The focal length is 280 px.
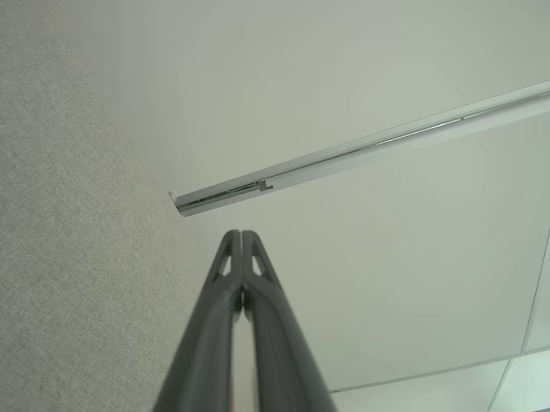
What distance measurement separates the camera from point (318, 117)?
696 mm

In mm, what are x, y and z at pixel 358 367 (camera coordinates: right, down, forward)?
(351, 681, 1183)

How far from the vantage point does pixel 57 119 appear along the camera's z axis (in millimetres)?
221

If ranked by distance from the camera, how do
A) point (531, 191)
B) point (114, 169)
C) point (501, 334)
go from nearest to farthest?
point (114, 169) → point (531, 191) → point (501, 334)

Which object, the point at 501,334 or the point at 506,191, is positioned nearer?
the point at 506,191

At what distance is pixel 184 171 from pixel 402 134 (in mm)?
560

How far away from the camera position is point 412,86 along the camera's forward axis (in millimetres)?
682

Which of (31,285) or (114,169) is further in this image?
(114,169)

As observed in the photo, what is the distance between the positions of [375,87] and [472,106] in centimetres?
24.4

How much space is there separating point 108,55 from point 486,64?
2.764 ft

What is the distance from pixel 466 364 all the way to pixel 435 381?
0.151 metres

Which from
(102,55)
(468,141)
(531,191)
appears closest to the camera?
(102,55)

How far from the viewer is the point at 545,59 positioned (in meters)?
0.677

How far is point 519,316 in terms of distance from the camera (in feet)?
3.584

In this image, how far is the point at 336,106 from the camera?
2.255 feet

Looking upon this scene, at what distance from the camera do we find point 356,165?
75.8 centimetres

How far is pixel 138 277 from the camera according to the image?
259 mm

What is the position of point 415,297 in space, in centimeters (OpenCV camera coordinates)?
(48.4, 31.8, 100.3)

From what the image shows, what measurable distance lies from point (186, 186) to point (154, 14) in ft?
1.276

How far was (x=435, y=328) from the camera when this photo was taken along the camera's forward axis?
109.4 centimetres

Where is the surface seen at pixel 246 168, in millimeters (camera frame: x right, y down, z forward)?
(-75, -98, 740)

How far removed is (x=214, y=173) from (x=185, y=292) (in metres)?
0.439

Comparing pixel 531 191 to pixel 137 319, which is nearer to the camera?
pixel 137 319
